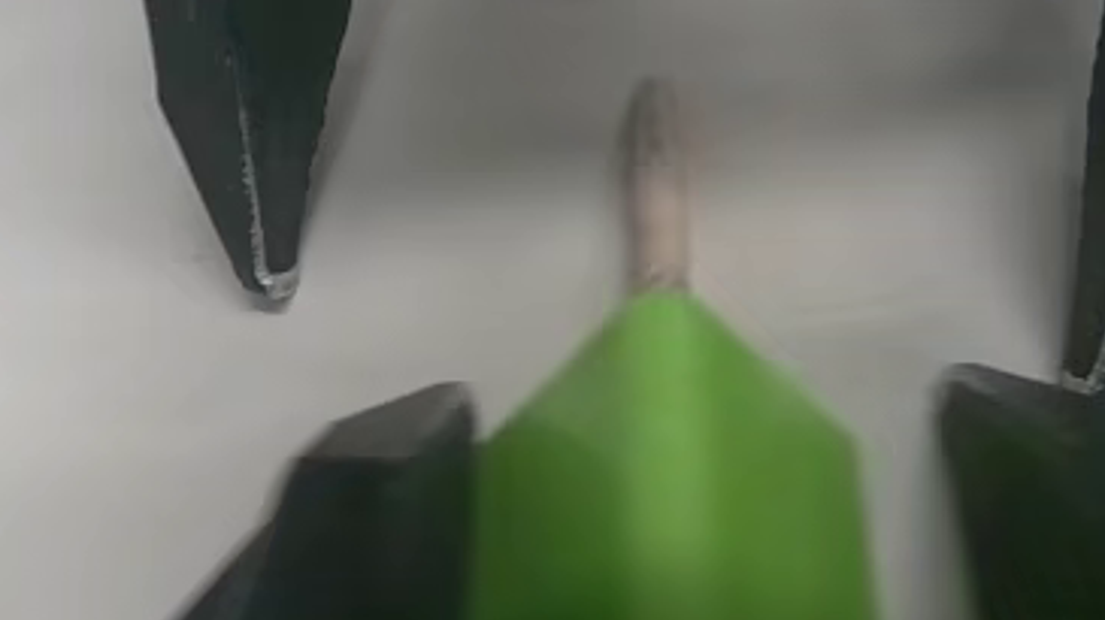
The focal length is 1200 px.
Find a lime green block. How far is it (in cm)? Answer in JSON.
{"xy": [673, 615], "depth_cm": 7.0}
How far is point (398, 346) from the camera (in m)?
0.11
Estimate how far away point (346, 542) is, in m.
0.07
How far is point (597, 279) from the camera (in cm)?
10.9
